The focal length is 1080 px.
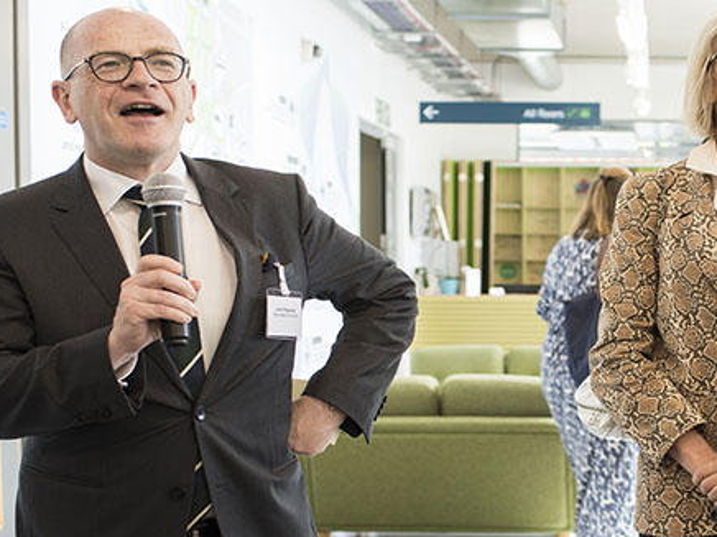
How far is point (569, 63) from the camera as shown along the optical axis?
14456mm

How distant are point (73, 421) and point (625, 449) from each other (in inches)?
143

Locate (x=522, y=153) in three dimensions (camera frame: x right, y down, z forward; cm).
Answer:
(232, -164, 1527)

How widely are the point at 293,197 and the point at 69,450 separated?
0.56 meters

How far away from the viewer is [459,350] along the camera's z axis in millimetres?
8460

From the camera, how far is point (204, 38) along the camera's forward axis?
6.13 m

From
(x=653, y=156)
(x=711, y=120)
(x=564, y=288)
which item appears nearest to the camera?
(x=711, y=120)

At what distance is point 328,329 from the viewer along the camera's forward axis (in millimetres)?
8807

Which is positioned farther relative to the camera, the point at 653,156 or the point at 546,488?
the point at 653,156

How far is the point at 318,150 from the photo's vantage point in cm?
852

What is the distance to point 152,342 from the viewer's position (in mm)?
1497

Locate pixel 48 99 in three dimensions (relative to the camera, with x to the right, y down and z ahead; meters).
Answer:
(-1.22, -0.67, 4.37)

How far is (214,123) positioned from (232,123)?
1.01 feet

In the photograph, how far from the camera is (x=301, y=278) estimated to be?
1.81 m

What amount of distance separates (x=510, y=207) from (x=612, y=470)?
11.3 m

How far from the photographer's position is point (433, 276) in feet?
45.7

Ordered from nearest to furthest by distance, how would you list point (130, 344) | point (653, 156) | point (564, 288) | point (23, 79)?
point (130, 344) < point (23, 79) < point (564, 288) < point (653, 156)

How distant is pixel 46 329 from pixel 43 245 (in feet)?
0.41

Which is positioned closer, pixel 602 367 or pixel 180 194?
pixel 180 194

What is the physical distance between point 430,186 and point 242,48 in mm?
7641

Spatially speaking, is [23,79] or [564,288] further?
[564,288]

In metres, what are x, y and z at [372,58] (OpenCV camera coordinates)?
(0.14, -2.09, 10.78)

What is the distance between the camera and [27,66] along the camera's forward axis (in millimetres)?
3913
